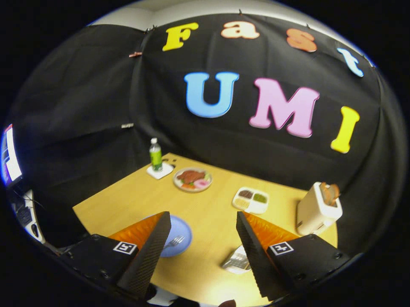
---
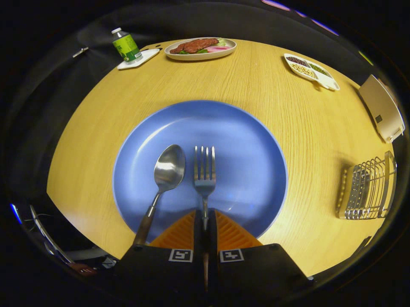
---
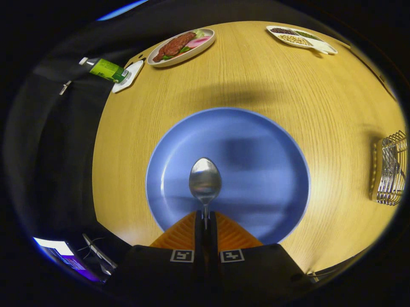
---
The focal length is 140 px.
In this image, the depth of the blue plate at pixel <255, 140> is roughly 157 millimeters.
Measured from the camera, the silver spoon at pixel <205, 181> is 156 millimeters away.
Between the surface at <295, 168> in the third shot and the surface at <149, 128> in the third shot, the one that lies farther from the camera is the surface at <149, 128> in the third shot.
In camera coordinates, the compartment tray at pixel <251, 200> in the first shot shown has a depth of 563 millimeters.
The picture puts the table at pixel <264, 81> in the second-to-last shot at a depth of 223 millimeters.
